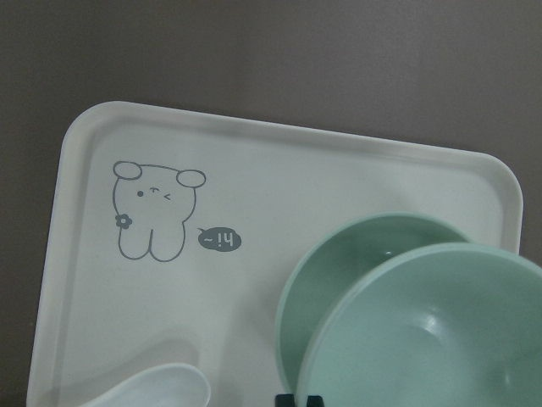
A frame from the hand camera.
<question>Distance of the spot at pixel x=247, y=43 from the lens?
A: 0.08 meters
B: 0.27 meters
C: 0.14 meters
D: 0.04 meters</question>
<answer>B</answer>
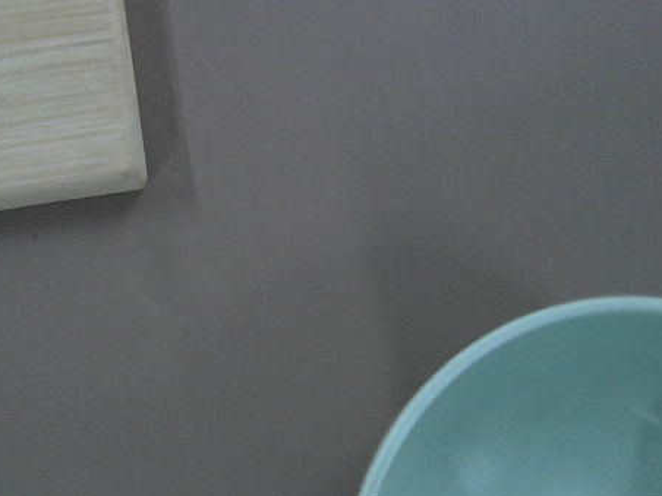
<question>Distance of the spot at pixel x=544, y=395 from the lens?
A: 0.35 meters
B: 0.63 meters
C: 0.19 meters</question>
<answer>C</answer>
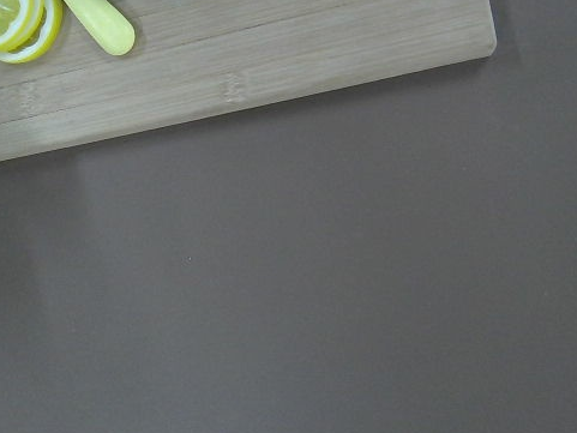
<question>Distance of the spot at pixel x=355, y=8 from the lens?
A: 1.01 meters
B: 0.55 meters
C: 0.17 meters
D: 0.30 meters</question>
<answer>D</answer>
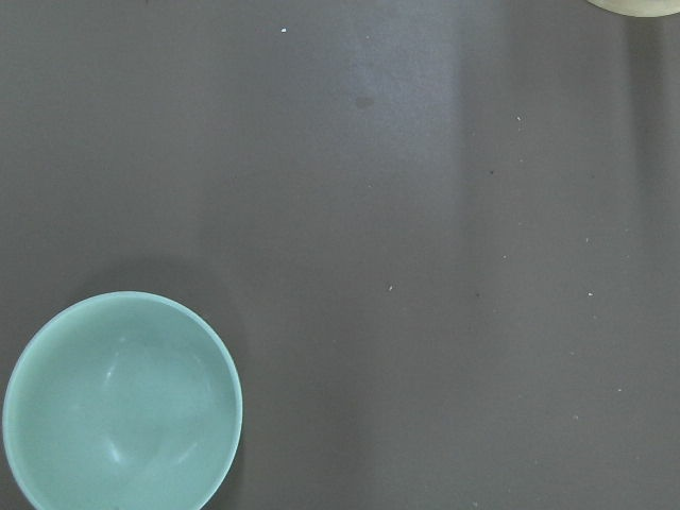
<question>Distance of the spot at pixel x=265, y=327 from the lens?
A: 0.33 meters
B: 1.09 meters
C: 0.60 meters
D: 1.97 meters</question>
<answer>A</answer>
